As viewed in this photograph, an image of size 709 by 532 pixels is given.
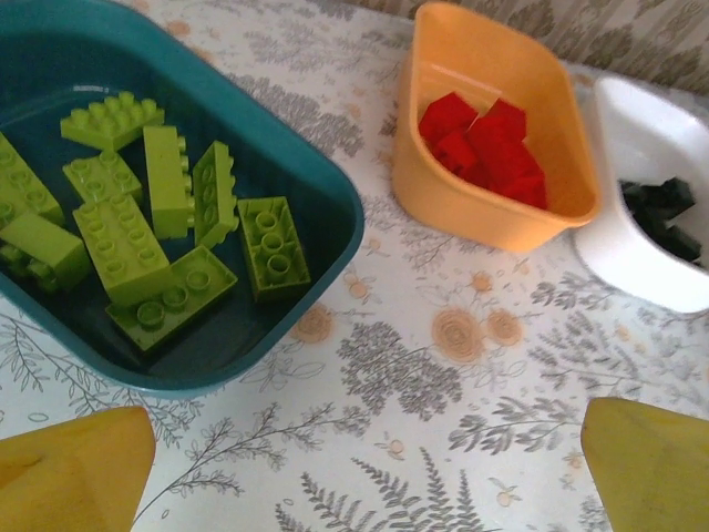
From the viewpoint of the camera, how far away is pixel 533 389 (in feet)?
0.99

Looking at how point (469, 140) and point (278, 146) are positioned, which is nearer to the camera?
point (278, 146)

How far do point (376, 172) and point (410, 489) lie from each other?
0.773 ft

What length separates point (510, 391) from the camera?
0.968 ft

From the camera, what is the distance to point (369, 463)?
24.2 cm

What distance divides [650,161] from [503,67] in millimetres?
217

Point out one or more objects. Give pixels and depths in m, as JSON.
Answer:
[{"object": "teal tub", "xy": [332, 200], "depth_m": 0.263}]

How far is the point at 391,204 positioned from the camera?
0.35 metres

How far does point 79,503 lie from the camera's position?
72mm

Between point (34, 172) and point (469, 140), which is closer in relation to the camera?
point (34, 172)

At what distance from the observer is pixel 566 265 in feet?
1.24

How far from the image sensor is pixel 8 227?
209mm

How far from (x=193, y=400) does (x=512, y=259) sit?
26.5 centimetres

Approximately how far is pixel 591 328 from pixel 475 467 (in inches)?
6.48

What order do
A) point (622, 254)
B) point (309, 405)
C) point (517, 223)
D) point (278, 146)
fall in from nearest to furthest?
point (309, 405) → point (278, 146) → point (517, 223) → point (622, 254)

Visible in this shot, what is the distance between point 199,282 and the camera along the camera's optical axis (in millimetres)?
247

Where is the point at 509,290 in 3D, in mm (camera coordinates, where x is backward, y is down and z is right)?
(-342, 19, 119)

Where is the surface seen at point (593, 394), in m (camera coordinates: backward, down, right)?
(-0.317, 0.094, 0.174)
